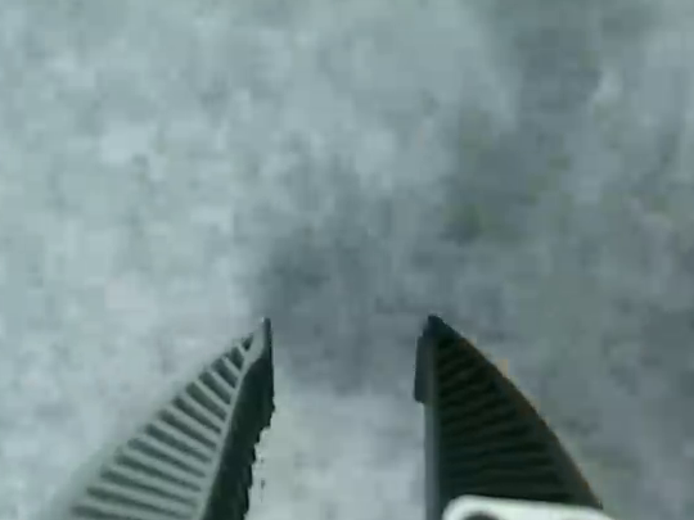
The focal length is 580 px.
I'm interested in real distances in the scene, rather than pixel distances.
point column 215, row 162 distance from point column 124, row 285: 3.4 cm
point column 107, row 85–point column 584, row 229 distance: 9.9 cm
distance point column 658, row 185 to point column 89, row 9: 11.5 cm
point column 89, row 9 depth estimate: 11.6 cm
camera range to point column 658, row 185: 11.2 cm
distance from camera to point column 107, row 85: 11.7 cm
